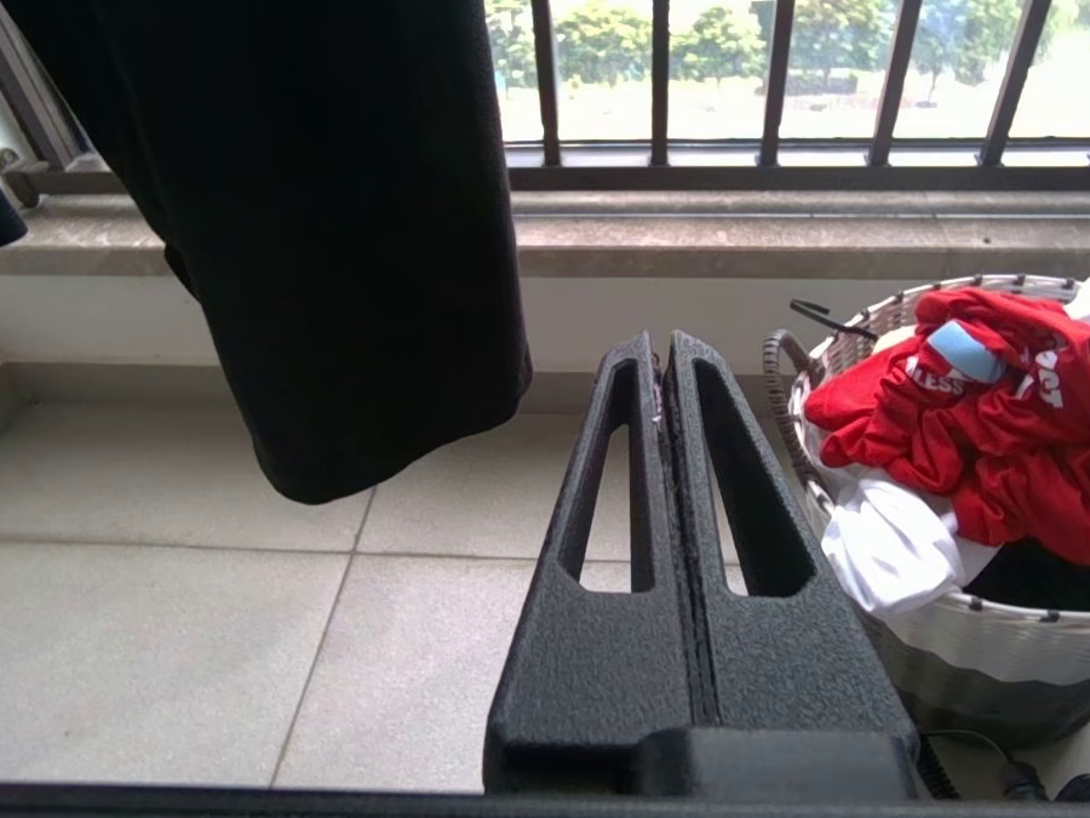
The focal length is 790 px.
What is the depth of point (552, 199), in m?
0.951
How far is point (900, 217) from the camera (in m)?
0.913
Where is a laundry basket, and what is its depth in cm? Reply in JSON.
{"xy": [1010, 674], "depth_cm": 54.8}
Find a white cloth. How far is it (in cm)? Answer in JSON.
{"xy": [904, 561], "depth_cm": 49.8}
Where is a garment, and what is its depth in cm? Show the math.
Location: (1010, 413)
Opposite edges: (959, 533), (1069, 318)
Apparent size = √((1069 − 959)² + (533 − 318)²) = 242 px
Real size ≈ 15.2 cm
Distance = focal length × real size ÷ apparent size = 790 × 15.2 ÷ 242 = 49.6 cm
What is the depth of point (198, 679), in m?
0.823
